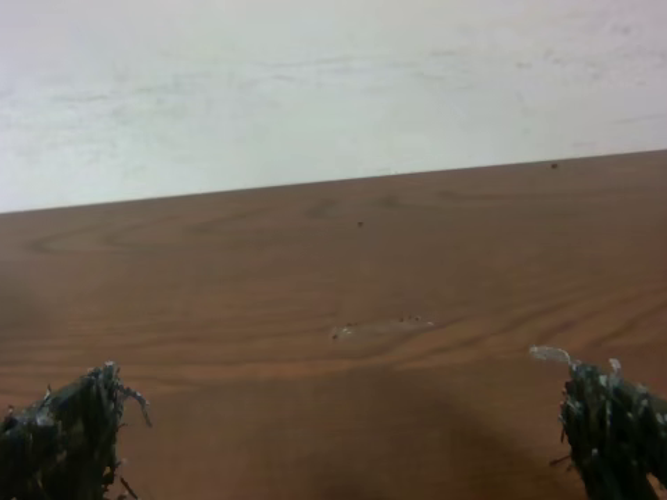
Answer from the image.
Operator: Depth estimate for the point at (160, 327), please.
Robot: 0.376 meters or so.
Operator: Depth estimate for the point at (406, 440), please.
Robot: 0.270 meters or so.
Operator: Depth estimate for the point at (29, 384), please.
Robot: 0.331 meters or so.
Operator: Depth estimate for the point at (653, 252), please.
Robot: 0.416 meters or so.
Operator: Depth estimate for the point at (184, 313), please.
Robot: 0.390 meters or so.
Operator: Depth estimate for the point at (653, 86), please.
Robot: 0.560 meters or so.
